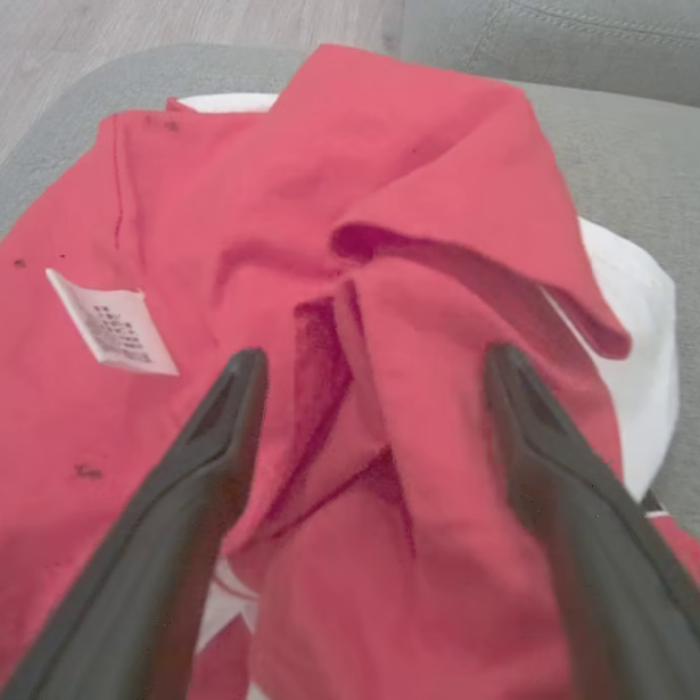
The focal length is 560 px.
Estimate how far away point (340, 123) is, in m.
0.153
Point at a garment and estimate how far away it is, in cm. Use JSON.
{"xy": [370, 212], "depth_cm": 10.8}
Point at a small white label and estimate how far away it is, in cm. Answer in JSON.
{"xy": [107, 311], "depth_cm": 14.9}
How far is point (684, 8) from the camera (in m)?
0.409
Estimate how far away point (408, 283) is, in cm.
9.9
